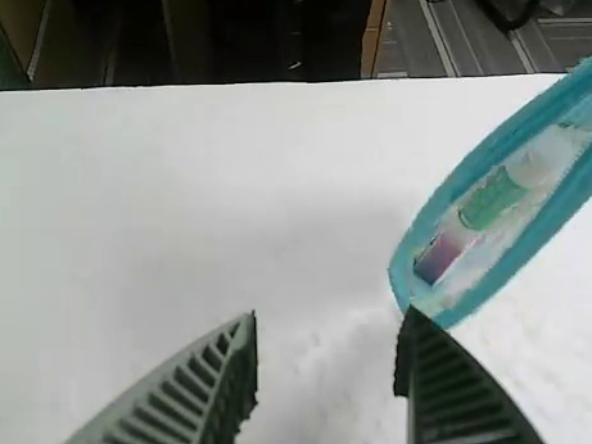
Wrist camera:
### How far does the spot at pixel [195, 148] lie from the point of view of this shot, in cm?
I'd estimate 52 cm.

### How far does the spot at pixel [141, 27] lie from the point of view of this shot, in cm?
I'd estimate 194 cm.

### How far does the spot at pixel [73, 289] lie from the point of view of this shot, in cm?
I'd estimate 42 cm.

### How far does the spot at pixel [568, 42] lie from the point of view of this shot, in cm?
I'd estimate 201 cm.

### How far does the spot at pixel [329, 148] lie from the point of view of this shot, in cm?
I'd estimate 53 cm.

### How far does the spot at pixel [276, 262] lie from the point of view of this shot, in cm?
I'd estimate 45 cm.

